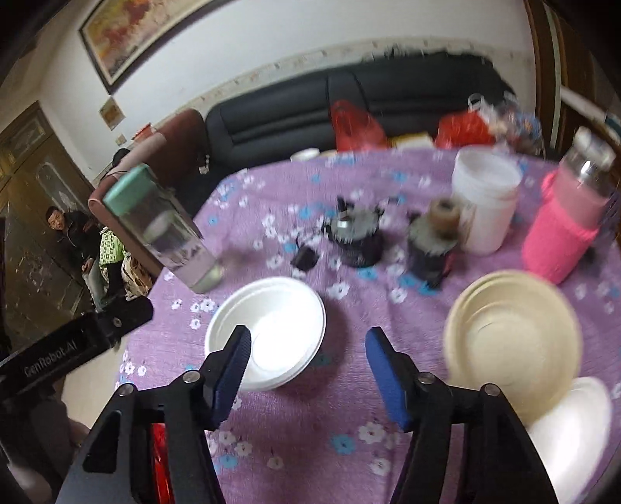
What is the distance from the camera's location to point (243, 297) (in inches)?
10.73

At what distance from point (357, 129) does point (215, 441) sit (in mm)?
842

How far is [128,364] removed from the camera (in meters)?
0.298

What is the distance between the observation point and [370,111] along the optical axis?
3.194ft

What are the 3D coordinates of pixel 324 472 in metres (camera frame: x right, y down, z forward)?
(0.017, 0.194, 0.163)

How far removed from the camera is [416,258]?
0.232 metres

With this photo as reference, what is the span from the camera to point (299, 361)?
19.1 cm

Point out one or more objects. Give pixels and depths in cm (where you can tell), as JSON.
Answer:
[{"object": "white cup", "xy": [485, 202], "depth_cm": 18.2}, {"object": "pink-sleeved bottle", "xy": [563, 225]}, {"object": "white plate", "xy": [571, 427]}, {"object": "cream bowl", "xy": [512, 341]}]

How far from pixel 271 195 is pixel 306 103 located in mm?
931

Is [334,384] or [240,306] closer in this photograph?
[334,384]

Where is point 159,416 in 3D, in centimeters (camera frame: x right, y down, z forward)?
(-5.3, 5.3, 6.1)

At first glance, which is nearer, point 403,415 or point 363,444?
point 403,415

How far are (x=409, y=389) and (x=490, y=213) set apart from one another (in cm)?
21.7

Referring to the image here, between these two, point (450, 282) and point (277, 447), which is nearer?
point (277, 447)

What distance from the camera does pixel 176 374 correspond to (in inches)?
10.72

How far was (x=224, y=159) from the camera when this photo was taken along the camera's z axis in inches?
51.03

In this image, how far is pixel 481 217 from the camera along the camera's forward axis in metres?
0.198

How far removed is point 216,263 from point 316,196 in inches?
7.75
